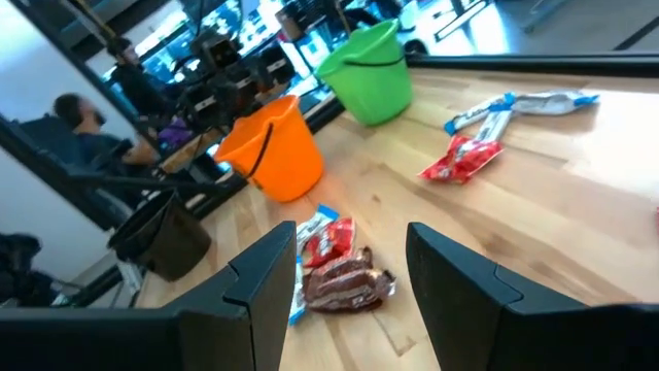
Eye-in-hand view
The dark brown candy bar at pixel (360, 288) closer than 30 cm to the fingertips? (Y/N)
Y
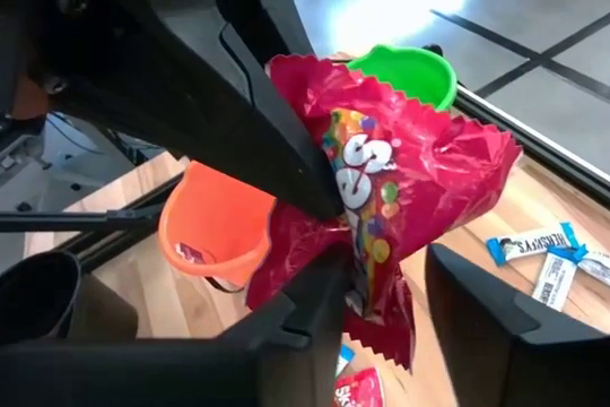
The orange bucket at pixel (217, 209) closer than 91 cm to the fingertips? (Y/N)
Y
